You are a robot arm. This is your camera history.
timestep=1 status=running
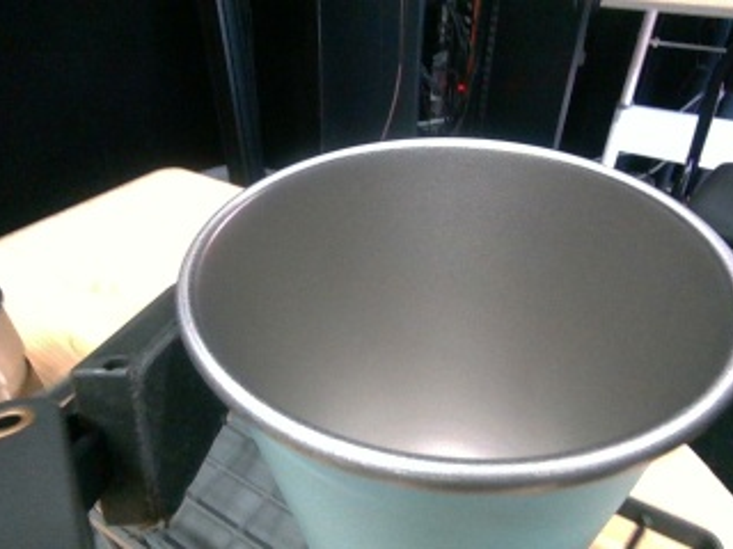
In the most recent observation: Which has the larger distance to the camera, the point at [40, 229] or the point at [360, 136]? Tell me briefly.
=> the point at [360, 136]
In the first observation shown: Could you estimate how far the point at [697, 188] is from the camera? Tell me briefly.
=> I'd say 0.95 m.
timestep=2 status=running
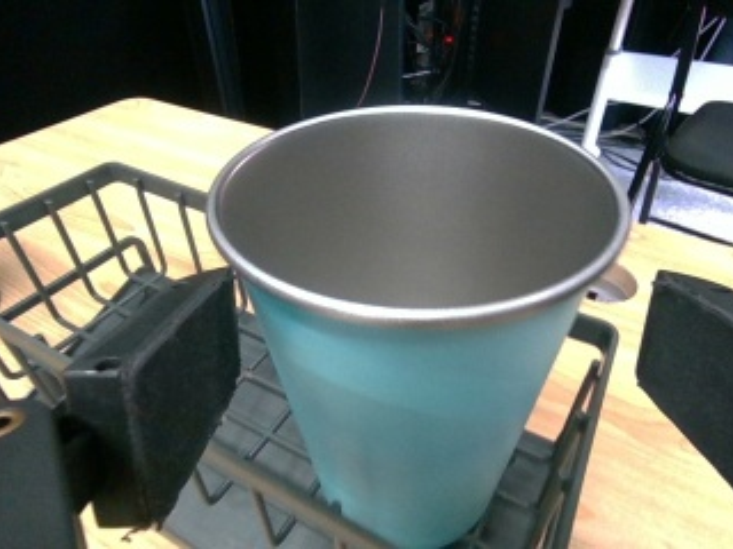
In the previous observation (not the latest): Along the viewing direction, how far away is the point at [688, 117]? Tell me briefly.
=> Roughly 1.48 m from the viewpoint.
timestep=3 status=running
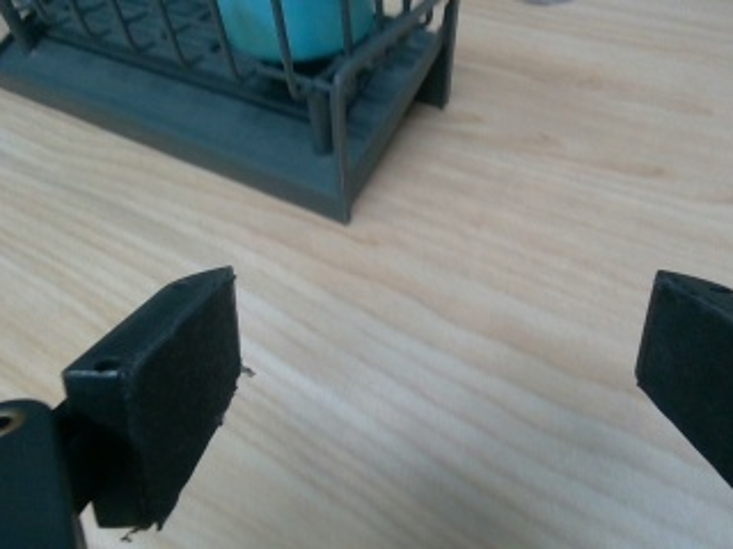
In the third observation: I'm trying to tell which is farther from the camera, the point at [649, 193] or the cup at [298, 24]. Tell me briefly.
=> It would be the point at [649, 193].
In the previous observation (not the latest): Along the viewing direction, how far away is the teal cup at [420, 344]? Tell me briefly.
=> The teal cup at [420, 344] sits about 0.08 m away.
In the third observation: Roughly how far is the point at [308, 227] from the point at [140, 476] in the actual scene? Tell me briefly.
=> roughly 0.14 m
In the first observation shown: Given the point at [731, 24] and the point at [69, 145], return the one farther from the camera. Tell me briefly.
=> Probably the point at [731, 24].
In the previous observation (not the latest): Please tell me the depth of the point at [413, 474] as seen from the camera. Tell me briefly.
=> Estimated at 0.11 m.
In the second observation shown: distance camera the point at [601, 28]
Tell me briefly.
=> Depth: 1.67 m.
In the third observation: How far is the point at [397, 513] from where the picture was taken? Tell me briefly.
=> Its depth is about 0.13 m.
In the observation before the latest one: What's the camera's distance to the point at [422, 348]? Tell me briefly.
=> I'd say 0.08 m.
